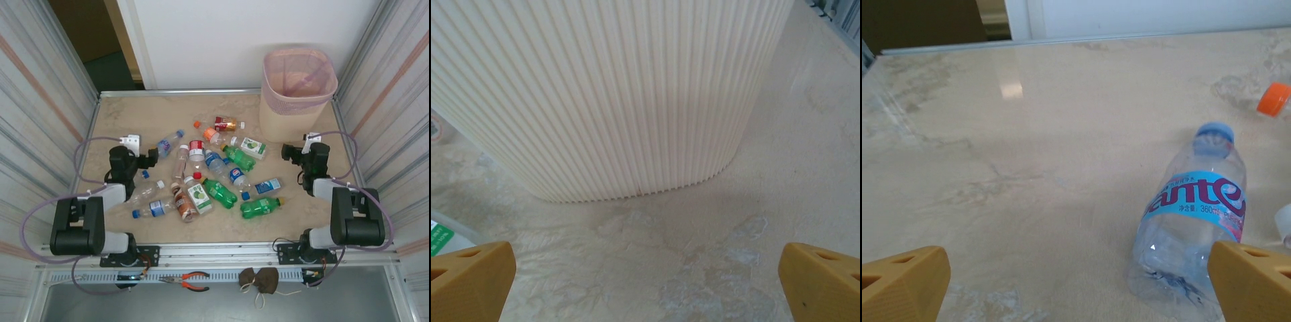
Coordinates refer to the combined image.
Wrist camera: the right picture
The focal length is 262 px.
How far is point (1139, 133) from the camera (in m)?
0.27
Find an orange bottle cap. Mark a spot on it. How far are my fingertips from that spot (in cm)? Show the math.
Where the fingertips would meet: at (1075, 254), depth ≈ 9.4 cm
Orange bottle cap: at (1273, 98), depth ≈ 24.2 cm
Forward = object depth - fingertip depth = 24.2 - 9.4 = 14.8 cm
Right of the fingertips ≈ 18.6 cm
Down from the fingertips ≈ -9.1 cm
Distance = sqrt(forward^2 + right^2 + down^2) = sqrt(14.8^2 + 18.6^2 + (-9.1)^2) = 25.5 cm
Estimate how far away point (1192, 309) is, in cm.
16.7
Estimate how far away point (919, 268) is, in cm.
7.8
